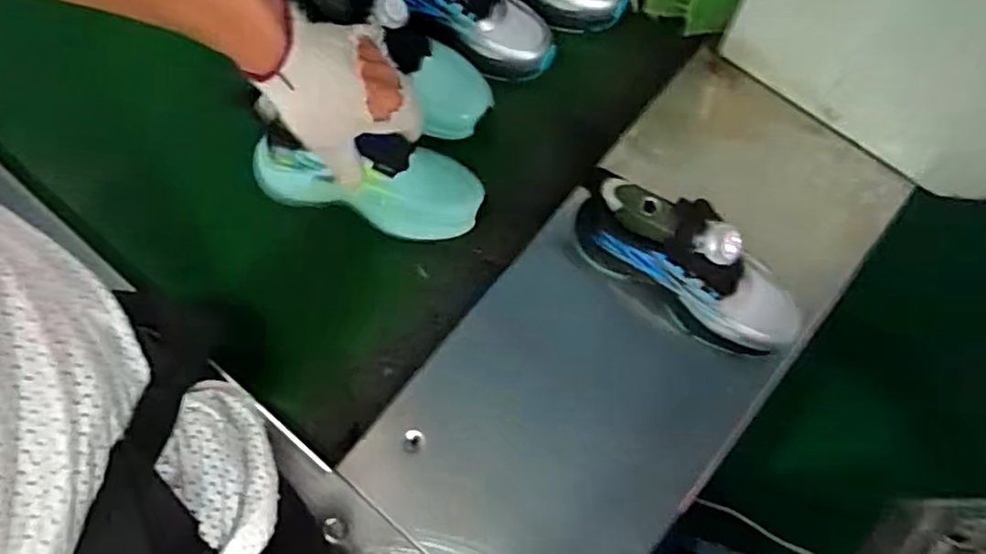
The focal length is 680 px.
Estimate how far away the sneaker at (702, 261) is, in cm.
55.9
